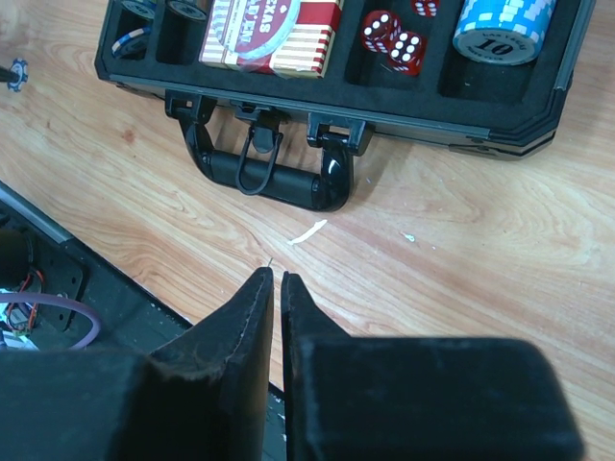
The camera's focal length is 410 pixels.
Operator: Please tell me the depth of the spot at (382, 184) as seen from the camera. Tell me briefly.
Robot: I'd estimate 27.2 cm.
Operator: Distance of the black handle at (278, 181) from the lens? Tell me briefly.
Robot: Looks like 27.9 cm.
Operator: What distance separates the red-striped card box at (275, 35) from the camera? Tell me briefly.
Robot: Its depth is about 23.5 cm.
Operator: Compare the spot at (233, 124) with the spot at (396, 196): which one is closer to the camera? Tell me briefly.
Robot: Closer: the spot at (396, 196)
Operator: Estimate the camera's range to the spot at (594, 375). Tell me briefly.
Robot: It's about 21.7 cm away.
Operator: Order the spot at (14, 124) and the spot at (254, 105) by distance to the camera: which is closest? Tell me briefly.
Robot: The spot at (254, 105) sits closer.
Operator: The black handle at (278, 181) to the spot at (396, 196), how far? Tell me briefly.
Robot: I get 7.9 cm.
